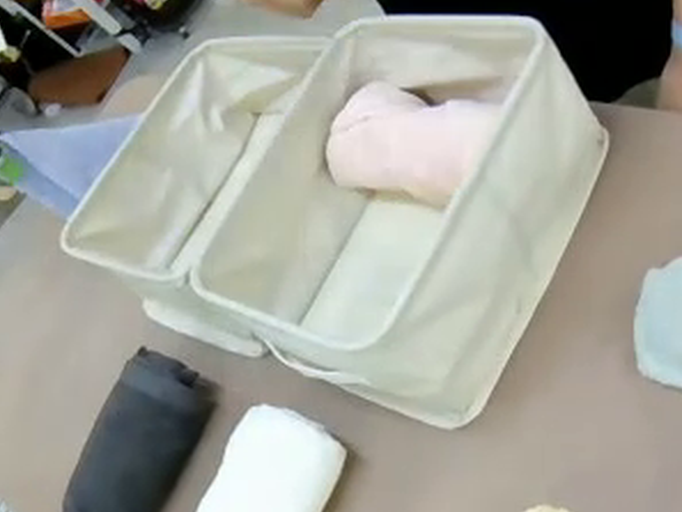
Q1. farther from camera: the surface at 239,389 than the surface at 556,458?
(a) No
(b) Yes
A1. b

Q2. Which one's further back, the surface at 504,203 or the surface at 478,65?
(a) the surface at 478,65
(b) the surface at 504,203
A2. a

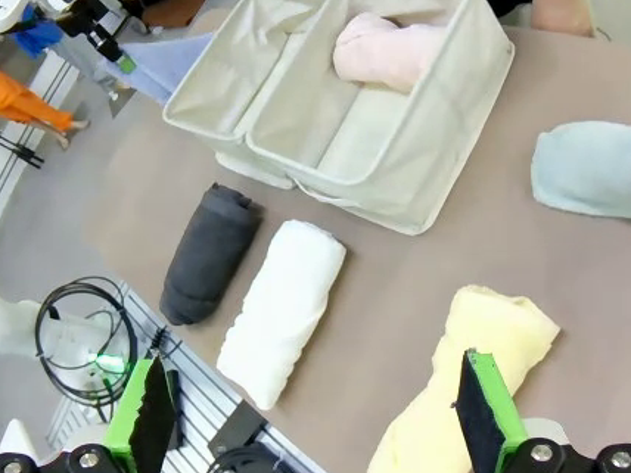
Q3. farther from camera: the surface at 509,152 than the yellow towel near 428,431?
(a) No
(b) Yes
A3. b

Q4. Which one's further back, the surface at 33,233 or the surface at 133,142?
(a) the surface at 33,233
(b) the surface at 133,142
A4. a

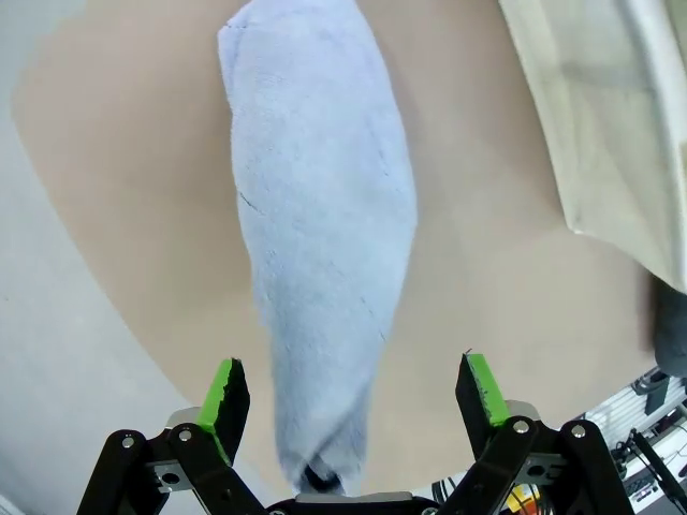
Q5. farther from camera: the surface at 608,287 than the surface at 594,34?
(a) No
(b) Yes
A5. b

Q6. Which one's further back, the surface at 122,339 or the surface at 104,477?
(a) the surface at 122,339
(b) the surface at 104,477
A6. a

